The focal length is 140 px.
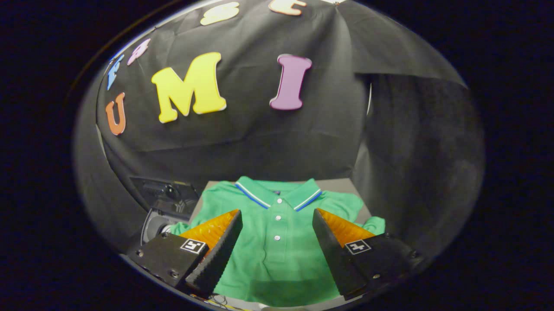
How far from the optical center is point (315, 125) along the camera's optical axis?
587 mm

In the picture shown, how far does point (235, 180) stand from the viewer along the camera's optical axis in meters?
0.75

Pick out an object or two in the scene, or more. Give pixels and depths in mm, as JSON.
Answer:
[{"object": "grey table", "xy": [342, 185], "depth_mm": 286}, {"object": "dark washing machine", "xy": [167, 203], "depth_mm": 355}, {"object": "green polo shirt", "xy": [277, 255], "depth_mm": 147}]

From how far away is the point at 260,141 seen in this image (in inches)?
24.91

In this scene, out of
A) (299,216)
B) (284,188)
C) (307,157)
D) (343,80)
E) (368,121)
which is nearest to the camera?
(299,216)

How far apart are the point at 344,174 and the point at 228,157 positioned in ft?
2.00

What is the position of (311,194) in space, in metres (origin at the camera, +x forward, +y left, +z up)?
(0.237, -0.054, -0.077)

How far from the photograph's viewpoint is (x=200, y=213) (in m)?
0.21

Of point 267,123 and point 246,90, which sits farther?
point 267,123

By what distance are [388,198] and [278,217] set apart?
533 millimetres

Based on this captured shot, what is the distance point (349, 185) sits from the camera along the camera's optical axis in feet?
0.93

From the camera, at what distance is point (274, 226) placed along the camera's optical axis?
191 millimetres

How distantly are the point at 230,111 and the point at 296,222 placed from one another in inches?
20.75

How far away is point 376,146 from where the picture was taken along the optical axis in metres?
0.50

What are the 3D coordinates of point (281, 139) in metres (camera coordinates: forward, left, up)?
(0.637, 0.000, 0.090)

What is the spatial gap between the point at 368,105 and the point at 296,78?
0.33 m

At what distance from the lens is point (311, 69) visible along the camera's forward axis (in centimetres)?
45.0

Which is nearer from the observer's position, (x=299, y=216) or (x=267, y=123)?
(x=299, y=216)
